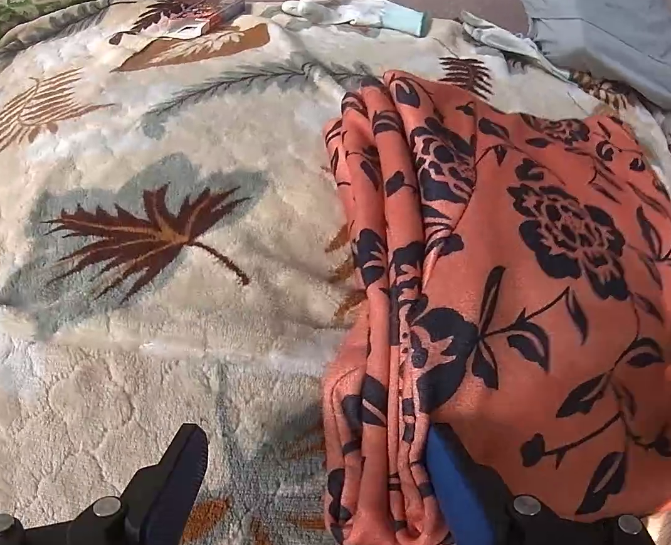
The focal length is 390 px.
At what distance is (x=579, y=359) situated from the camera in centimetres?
12.7

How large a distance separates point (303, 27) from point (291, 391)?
0.419 meters

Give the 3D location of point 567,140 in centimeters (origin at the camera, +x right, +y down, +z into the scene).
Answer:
(16.0, -9.7, 22.1)

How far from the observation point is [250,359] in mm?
146

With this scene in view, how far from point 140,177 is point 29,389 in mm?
144

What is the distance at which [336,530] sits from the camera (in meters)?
0.109

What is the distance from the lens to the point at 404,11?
41.3 cm

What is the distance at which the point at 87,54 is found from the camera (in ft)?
1.103

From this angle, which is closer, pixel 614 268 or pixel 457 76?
pixel 614 268

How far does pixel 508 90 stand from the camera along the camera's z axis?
36.5cm

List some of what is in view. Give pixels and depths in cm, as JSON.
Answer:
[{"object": "leaf-patterned blanket", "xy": [126, 226], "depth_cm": 19.3}]

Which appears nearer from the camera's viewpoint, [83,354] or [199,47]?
[83,354]

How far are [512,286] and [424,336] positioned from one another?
45 millimetres

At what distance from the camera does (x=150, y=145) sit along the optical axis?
0.236m

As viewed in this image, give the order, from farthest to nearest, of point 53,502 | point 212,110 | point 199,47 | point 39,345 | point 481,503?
point 199,47
point 212,110
point 39,345
point 53,502
point 481,503

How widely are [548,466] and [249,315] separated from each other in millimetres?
132

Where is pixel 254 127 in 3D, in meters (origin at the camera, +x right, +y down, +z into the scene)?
(-0.055, -0.104, 0.256)

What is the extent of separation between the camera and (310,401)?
0.481 ft
